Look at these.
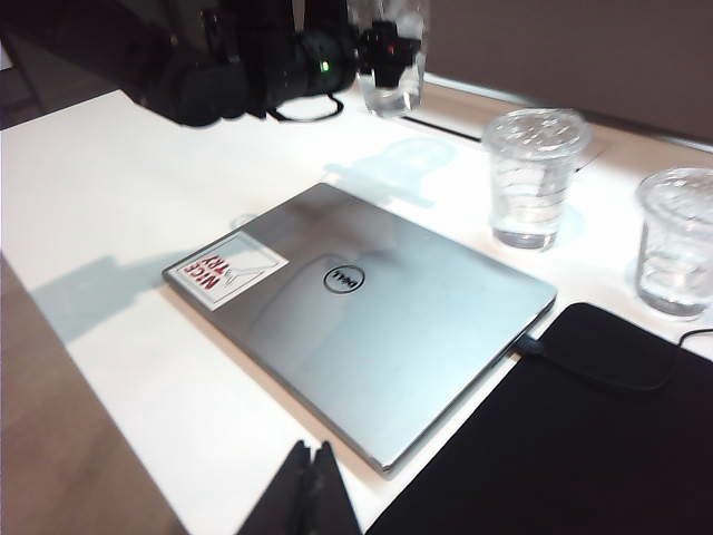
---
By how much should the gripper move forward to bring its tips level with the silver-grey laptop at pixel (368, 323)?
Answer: 29.2 centimetres.
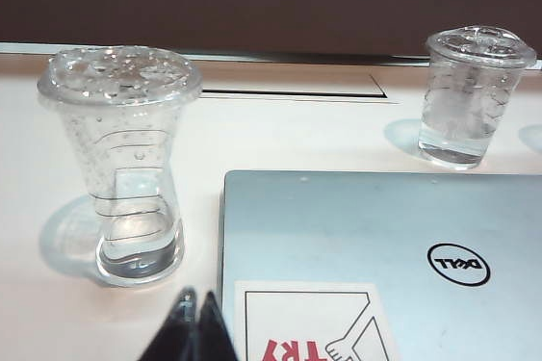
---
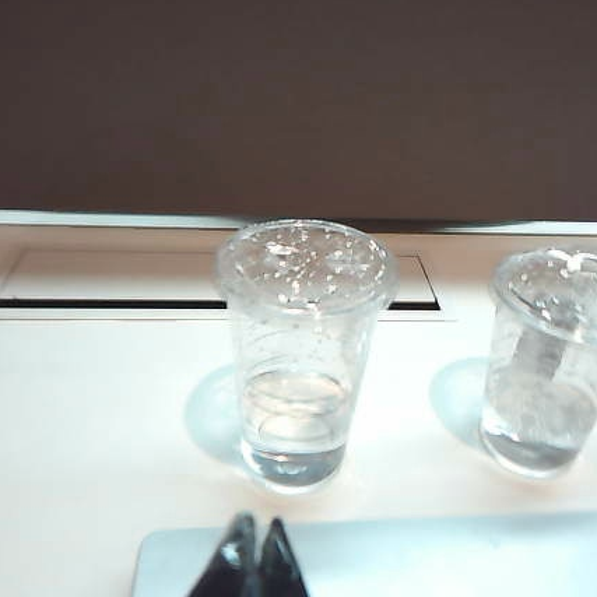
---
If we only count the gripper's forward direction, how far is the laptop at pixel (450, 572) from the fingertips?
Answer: 15.2 centimetres.
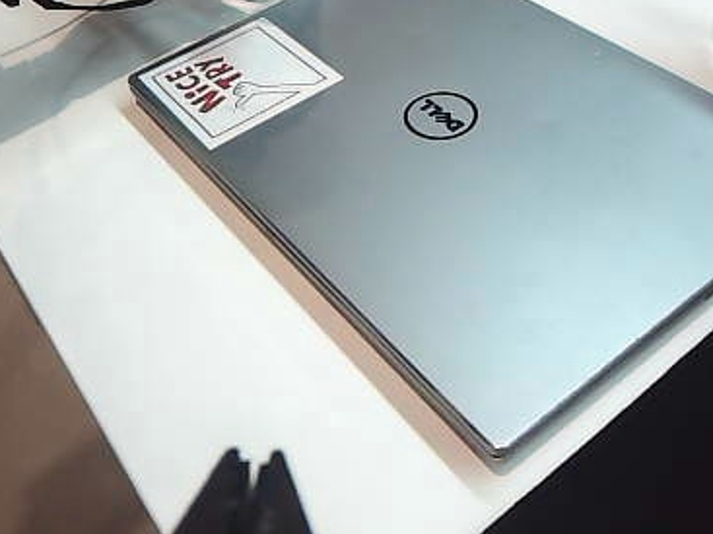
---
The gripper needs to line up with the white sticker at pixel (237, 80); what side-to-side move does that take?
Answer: Left: 6.1 centimetres.
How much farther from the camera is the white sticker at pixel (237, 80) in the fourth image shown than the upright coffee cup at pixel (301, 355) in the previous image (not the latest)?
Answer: 20.7 centimetres.
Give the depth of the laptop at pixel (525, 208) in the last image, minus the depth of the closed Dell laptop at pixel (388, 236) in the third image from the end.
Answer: 9.5 centimetres.
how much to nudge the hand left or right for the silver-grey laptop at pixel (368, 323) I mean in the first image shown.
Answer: Right: 0.8 centimetres.
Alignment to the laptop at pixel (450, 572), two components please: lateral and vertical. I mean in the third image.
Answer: Right: 7.4 centimetres / down: 20.9 centimetres.
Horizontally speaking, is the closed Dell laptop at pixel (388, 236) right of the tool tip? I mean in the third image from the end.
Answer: Yes.
